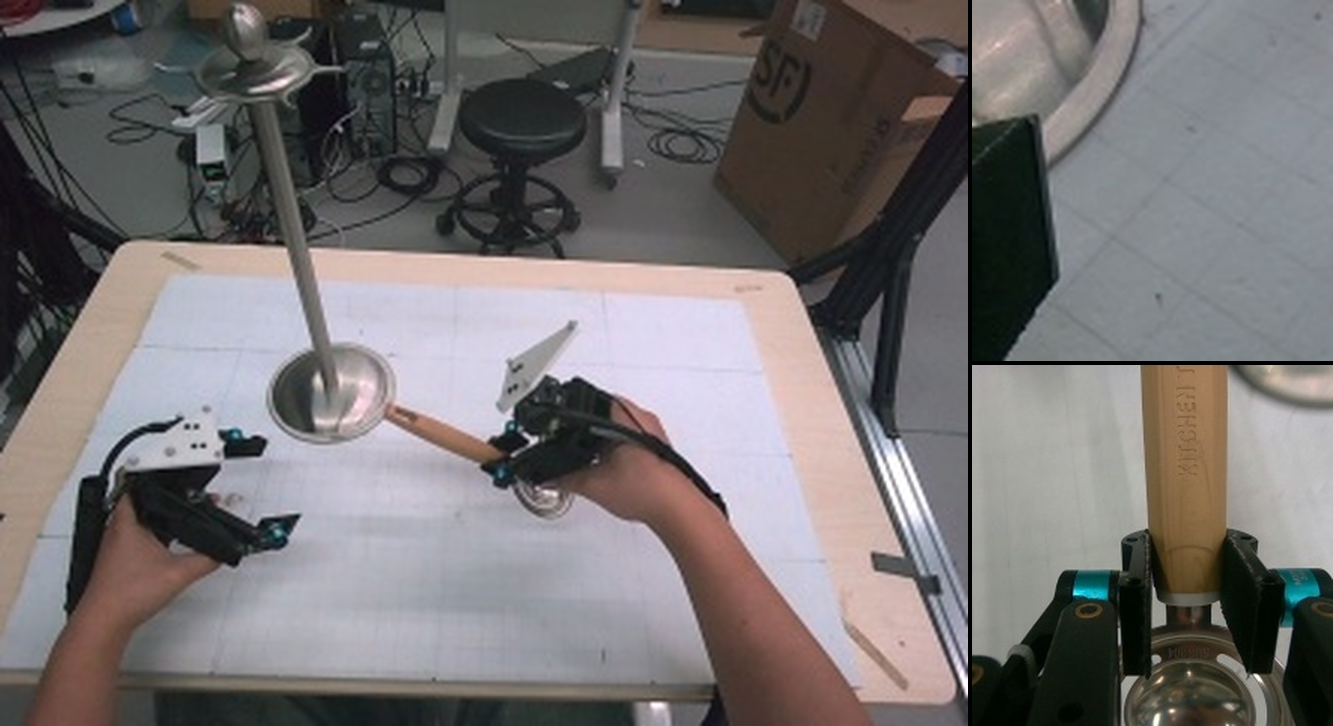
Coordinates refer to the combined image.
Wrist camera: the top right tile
Input: How far from the camera would you say the surface at (1040, 41) is in cm? Format: JSON
Output: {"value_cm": 22.1}
Input: How far from the camera would you say the surface at (1130, 252) is in cm? Format: JSON
Output: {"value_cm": 17.9}
Input: How far from the camera would you say the surface at (1287, 219) is in cm? Format: JSON
Output: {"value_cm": 17.8}
Input: How far from the camera would you say the surface at (1073, 111) is in cm? Format: JSON
Output: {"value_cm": 20.4}
Input: How far from the camera would you say the surface at (1080, 115) is in cm? Format: JSON
Output: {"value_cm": 20.3}
Input: How far from the camera would you say the surface at (1157, 88) is in cm? Format: JSON
Output: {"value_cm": 20.7}
Input: Estimate the distance from the camera to the surface at (1301, 41). Report lengths in cm. Format: JSON
Output: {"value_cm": 21.0}
Input: What's the spatial distance between the surface at (1157, 88) and the surface at (1073, 111) in cm? Format: JSON
Output: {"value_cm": 2.3}
